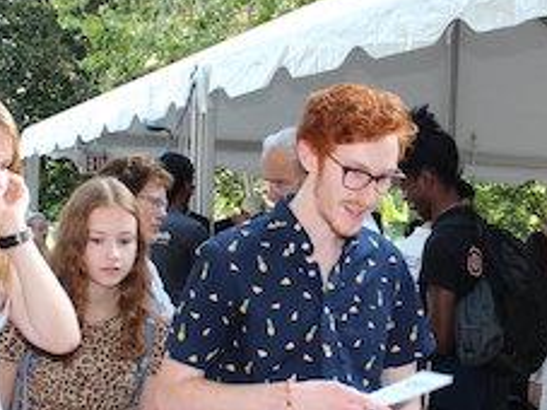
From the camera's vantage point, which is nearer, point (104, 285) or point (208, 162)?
point (104, 285)

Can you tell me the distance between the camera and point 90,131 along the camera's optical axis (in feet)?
30.8

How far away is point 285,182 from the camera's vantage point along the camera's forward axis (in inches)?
166

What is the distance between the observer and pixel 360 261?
258 centimetres

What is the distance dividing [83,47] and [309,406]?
2312 centimetres

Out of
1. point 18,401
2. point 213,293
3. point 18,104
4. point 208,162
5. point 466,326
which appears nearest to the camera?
point 213,293

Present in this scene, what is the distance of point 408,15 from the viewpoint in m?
4.38

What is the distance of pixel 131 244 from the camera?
329 centimetres

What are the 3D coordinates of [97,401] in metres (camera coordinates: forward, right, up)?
(3.17, -0.46, -0.52)

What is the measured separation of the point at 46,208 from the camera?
26873mm

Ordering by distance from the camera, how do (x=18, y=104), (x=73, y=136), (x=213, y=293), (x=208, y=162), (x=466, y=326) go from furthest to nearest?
(x=18, y=104) > (x=73, y=136) > (x=208, y=162) > (x=466, y=326) > (x=213, y=293)

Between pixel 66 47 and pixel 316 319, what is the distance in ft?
74.7

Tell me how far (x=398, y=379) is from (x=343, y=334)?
0.24 m

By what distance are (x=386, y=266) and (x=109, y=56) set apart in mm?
16283

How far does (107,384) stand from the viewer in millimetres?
3193

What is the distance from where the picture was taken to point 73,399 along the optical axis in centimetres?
315

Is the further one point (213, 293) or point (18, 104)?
point (18, 104)

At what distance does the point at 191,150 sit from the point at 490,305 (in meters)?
2.95

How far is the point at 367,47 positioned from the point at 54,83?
68.6ft

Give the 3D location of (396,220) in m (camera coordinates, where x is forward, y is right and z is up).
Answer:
(30.59, 3.14, -0.40)

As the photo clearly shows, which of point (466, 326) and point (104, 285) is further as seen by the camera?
point (466, 326)

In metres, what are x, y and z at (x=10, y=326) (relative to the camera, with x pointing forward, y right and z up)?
(3.11, -0.67, -0.31)

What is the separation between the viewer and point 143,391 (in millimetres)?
3231
